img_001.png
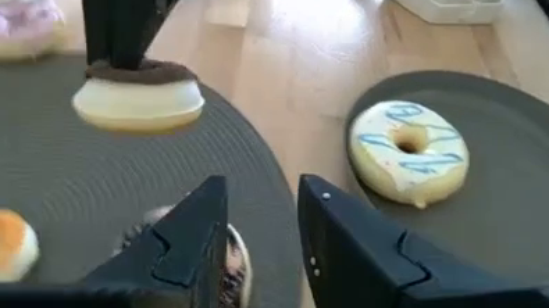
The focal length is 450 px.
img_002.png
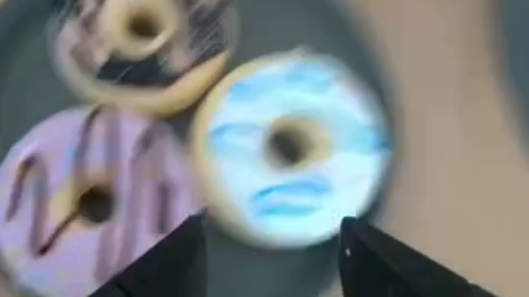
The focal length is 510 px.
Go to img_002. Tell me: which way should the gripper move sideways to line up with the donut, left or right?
left
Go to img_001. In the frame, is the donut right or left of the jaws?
right
